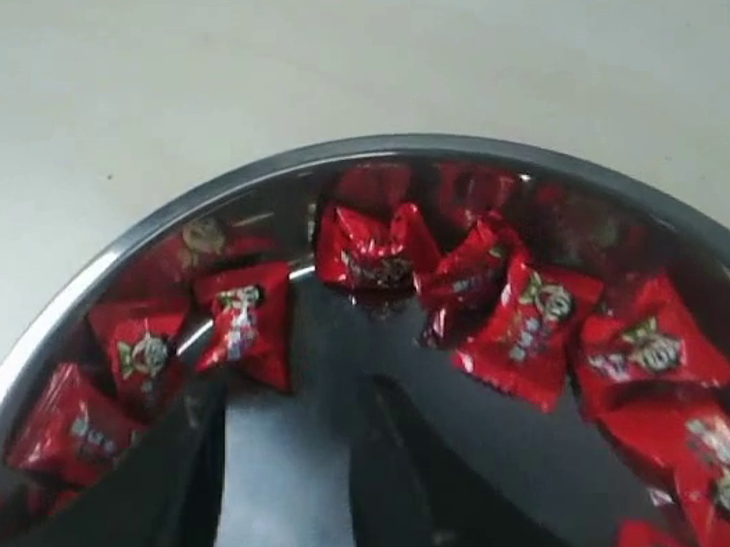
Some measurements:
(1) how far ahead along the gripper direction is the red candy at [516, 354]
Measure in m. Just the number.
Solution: 0.067
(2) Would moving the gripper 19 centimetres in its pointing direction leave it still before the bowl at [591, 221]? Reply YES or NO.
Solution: NO
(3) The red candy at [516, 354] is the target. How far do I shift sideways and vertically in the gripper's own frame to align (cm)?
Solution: right by 6.3; down by 2.5
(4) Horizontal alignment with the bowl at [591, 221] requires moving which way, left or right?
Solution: right
